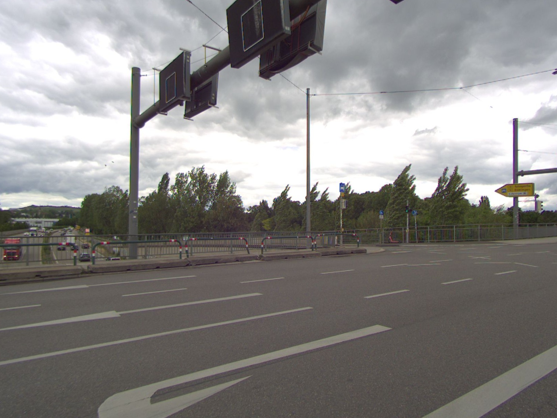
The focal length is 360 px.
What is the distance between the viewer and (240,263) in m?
13.1

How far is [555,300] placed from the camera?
7021mm

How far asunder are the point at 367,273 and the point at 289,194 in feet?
129

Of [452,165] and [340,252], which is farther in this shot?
[452,165]

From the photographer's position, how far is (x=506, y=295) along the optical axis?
7162 mm

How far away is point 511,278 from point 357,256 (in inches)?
265

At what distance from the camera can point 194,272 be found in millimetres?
10658

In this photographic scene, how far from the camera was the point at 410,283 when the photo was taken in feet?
28.5

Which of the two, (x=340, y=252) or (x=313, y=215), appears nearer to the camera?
(x=340, y=252)

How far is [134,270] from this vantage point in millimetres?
11310

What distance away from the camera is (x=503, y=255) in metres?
16.1

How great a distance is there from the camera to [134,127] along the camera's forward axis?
48.7 ft

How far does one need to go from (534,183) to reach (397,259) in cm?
2482

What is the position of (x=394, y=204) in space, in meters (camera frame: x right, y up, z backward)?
(10.99, 0.41, -34.80)

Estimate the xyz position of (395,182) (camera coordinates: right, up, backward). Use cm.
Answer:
(1143, 249, -3591)

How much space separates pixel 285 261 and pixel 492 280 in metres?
6.73

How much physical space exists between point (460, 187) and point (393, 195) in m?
5.95

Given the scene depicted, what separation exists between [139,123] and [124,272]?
21.6ft

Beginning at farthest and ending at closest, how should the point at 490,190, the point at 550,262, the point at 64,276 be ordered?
the point at 490,190, the point at 550,262, the point at 64,276

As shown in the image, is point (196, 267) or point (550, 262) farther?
point (550, 262)

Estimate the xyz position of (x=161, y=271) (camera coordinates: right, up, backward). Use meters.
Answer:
(-3.63, -1.86, -10.89)

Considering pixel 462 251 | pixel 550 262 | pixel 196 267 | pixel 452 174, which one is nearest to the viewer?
pixel 196 267

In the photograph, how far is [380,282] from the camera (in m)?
8.82
